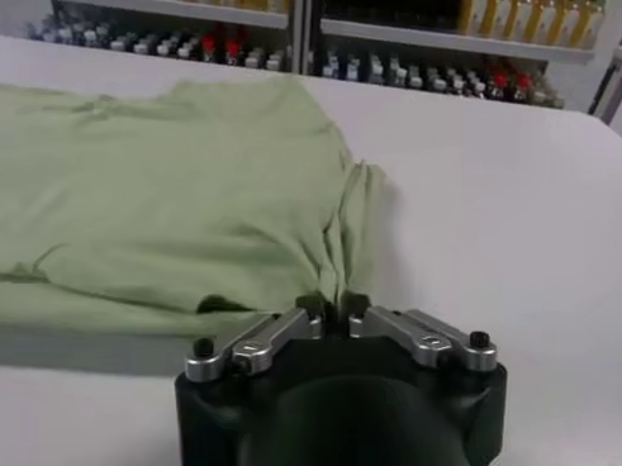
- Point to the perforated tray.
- I don't see the perforated tray anywhere in the frame.
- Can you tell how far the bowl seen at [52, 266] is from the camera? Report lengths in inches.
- I don't see any bowl in this image.
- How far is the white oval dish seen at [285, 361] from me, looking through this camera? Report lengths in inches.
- The camera can't see the white oval dish from here.
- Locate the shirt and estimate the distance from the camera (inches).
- [123, 190], 13.1 inches
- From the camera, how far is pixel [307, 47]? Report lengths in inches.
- 49.4 inches, roughly.
